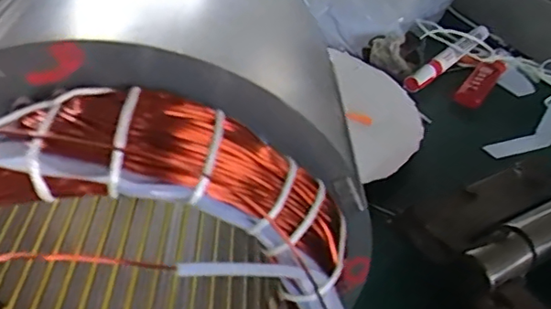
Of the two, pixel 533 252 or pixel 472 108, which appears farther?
pixel 472 108

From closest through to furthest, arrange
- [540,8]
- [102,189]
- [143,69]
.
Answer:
[102,189]
[143,69]
[540,8]

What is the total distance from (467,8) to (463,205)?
321 millimetres

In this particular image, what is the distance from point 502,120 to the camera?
448 mm

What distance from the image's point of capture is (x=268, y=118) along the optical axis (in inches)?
6.44

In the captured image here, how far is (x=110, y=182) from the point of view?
127 mm

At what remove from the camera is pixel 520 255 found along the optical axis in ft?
0.848

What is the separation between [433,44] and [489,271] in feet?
0.934

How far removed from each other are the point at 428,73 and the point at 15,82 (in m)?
0.386

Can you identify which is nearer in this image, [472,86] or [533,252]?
[533,252]

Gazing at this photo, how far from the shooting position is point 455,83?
487 mm

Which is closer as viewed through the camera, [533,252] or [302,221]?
[302,221]

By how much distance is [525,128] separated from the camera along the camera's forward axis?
1.413 feet

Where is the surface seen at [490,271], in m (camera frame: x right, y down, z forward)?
(0.093, 0.051, 0.246)

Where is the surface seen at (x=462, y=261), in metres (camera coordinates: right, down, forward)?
(0.084, 0.048, 0.256)

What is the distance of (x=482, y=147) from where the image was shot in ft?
1.346

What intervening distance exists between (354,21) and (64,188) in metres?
0.377

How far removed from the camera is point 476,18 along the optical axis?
0.569m

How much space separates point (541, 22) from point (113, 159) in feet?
1.668

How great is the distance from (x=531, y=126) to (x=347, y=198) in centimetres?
30.9

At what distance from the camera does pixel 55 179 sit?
12.6 cm

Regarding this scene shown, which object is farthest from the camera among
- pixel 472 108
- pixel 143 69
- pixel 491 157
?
pixel 472 108

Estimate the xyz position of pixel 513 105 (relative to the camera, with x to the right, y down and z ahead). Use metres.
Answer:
(0.199, -0.041, 0.477)
